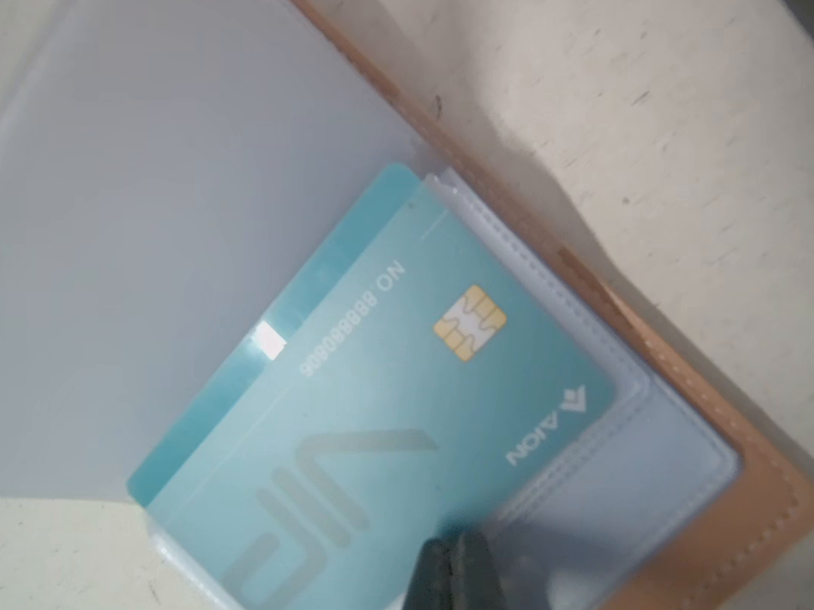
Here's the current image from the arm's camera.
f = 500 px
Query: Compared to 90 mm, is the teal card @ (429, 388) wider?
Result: no
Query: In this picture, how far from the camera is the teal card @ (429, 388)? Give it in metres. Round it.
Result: 0.09 m
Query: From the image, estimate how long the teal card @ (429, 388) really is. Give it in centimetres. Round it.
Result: 9 cm
